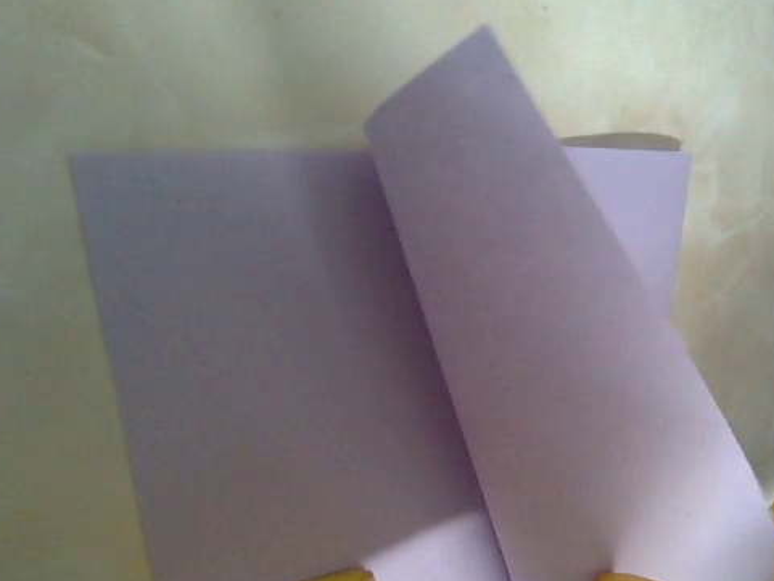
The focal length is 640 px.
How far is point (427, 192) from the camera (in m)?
0.074
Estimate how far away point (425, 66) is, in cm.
7.7
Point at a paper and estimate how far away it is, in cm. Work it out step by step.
Position in the image: (298, 454)
Edge pixels: (141, 510), (452, 410)
Size in the image = √((452 - 141)² + (510 - 410)²) = 327 px
True size ≈ 4.3 cm
Distance from the camera = focal length × true size / size in the image = 640 × 4.3 / 327 = 8.4 cm
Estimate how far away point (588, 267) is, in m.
0.077
